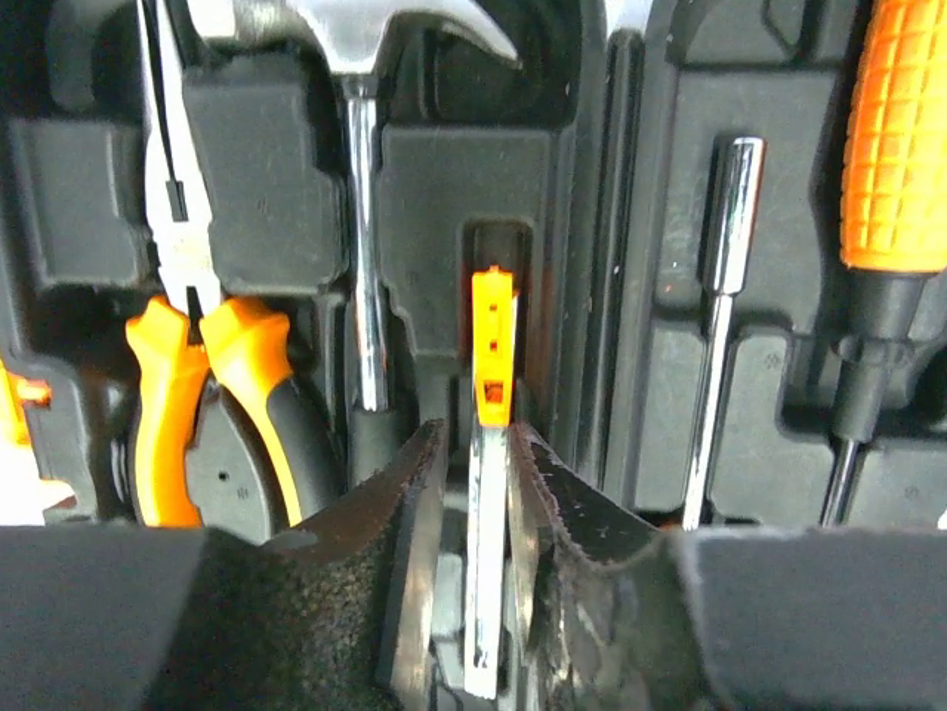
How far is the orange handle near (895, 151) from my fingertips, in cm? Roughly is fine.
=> Looks like 11 centimeters.
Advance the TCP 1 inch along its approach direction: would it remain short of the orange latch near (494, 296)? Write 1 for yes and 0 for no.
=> 0
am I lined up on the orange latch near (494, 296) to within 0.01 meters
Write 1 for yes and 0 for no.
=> 0
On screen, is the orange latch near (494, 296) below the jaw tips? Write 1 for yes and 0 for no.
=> 0.
